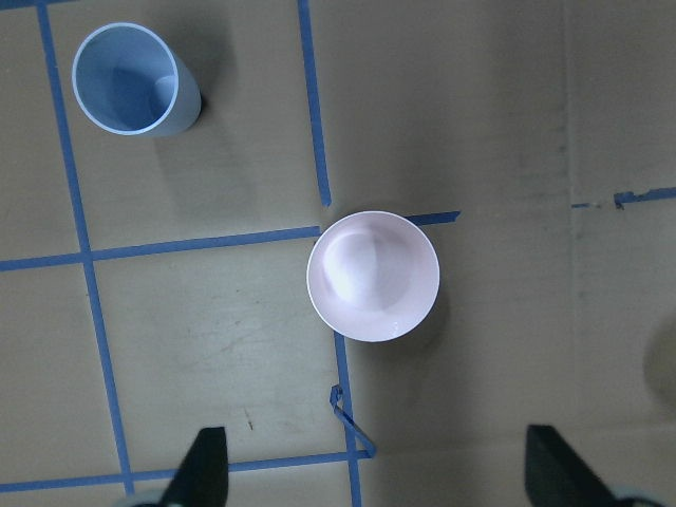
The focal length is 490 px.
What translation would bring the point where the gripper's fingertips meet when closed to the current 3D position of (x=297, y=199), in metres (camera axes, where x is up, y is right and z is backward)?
(0.110, -0.056, -0.311)

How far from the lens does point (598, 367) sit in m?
0.497

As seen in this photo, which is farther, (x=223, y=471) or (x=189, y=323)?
(x=189, y=323)

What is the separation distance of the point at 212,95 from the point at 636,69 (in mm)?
396

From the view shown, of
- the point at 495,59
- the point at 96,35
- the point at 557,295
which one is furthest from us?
the point at 557,295

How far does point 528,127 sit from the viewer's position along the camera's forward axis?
0.461 meters

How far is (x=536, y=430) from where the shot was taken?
140 mm

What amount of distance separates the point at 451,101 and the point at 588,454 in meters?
0.391

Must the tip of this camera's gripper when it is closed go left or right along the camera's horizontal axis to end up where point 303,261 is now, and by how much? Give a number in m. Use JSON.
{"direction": "left", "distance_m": 0.050}

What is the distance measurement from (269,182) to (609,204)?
1.080ft

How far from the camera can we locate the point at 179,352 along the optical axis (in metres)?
0.495

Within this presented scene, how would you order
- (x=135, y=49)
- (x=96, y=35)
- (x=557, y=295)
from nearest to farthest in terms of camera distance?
1. (x=96, y=35)
2. (x=135, y=49)
3. (x=557, y=295)

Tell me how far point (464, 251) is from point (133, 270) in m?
0.326

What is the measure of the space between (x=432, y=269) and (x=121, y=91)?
312 millimetres

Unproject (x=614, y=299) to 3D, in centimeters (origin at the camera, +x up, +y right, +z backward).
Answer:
(-4.7, 27.1, -48.6)

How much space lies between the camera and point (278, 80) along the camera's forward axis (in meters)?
0.455

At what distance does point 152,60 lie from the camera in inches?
16.68

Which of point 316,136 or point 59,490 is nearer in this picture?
point 316,136

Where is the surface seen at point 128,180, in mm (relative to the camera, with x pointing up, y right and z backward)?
(70, -206, -469)

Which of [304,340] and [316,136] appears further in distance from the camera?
[304,340]

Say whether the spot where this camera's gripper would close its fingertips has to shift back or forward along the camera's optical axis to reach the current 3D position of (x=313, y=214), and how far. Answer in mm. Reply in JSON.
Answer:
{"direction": "forward", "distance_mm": 314}

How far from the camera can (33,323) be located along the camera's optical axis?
490 millimetres

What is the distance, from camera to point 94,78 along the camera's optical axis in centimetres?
38.1

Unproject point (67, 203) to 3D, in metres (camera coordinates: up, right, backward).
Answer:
(0.048, -0.267, -0.472)

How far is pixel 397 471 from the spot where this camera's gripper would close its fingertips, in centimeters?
39.7

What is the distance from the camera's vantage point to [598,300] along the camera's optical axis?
486mm
